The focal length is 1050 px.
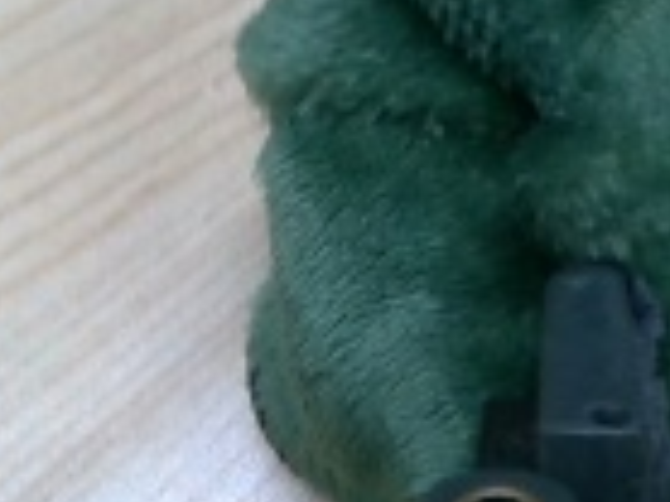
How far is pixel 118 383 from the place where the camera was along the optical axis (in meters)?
0.148

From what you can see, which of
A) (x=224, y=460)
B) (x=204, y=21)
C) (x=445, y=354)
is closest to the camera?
(x=445, y=354)

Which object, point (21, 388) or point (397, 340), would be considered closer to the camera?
point (397, 340)

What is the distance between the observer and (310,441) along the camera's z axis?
0.122 m

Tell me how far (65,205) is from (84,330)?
2.0cm

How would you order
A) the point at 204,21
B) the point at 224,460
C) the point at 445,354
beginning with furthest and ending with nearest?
the point at 204,21
the point at 224,460
the point at 445,354

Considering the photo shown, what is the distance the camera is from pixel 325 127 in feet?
0.342

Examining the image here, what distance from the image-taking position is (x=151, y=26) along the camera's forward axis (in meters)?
0.172

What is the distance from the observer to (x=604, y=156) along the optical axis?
0.314 ft

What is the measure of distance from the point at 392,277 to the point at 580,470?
0.032 m

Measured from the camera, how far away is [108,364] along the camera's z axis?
14.9 centimetres

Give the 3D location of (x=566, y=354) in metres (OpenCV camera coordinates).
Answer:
(0.019, 0.008, 0.083)

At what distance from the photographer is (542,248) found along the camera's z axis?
0.327ft

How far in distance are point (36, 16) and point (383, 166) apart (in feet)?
0.294

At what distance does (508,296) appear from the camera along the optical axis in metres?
0.099

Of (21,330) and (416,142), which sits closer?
(416,142)

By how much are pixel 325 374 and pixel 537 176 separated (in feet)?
0.090

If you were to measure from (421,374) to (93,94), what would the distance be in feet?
0.292

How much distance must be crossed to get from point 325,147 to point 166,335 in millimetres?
56

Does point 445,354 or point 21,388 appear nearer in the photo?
point 445,354

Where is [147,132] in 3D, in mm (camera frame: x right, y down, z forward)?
(-26, -17, 164)

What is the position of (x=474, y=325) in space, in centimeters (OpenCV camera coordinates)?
(1.3, 0.7, 9.8)

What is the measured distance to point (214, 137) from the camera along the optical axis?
163 millimetres
